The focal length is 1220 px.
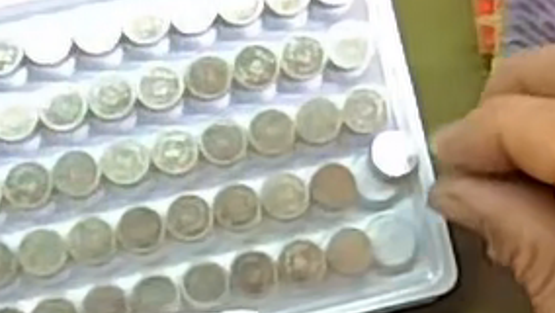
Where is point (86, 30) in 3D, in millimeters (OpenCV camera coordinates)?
(-45, -30, 291)

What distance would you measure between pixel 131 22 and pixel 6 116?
3.7 cm

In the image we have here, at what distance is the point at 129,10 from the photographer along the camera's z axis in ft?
0.969

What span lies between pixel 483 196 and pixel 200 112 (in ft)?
0.243

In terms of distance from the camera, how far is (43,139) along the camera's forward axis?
29.3cm

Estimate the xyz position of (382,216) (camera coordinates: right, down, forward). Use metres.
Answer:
(0.025, 0.015, 0.297)

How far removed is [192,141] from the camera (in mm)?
288

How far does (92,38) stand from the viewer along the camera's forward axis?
289mm

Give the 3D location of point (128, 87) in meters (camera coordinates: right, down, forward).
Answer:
(-0.035, -0.016, 0.288)

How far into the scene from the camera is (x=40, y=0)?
0.979 ft

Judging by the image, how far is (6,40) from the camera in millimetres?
289

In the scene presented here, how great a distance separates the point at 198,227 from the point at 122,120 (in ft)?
0.106

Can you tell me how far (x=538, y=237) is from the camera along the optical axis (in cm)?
25.8

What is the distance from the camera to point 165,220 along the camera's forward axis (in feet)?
0.933

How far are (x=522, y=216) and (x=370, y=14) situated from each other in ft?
0.229

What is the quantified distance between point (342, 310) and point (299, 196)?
0.031m

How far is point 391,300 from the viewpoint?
0.295 meters
